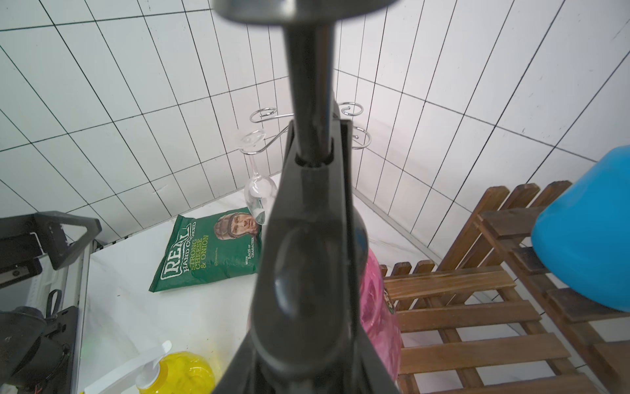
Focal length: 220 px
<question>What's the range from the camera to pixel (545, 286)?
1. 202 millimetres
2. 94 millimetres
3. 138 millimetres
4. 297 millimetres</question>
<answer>1</answer>
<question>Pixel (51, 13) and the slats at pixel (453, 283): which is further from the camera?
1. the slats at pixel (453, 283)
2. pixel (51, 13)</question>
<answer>2</answer>
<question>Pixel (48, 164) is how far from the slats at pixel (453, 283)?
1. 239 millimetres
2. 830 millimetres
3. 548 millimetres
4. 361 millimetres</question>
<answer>2</answer>
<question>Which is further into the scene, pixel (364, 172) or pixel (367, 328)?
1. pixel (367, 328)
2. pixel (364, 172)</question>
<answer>2</answer>
